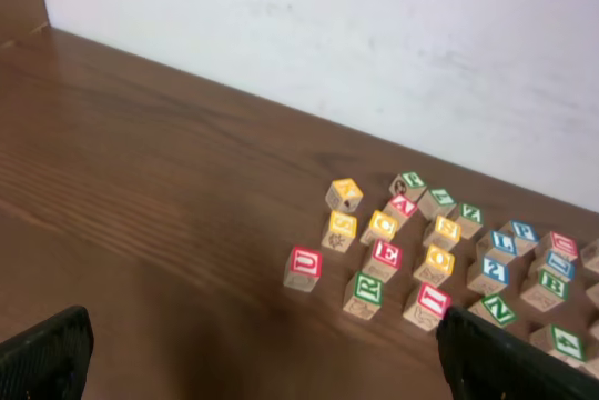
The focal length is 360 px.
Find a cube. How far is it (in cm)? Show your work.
Position in the image: (428, 300)
Opposite edges: (416, 324), (435, 289)
Size in the image = √((435 - 416)² + (324 - 289)²) = 40 px
Physical size ≈ 4.0 cm
Distance = focal length · physical size / size in the image = 360 · 4.0 / 40 = 36.0 cm
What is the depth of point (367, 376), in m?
0.323
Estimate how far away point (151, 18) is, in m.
0.563
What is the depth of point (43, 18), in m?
0.605
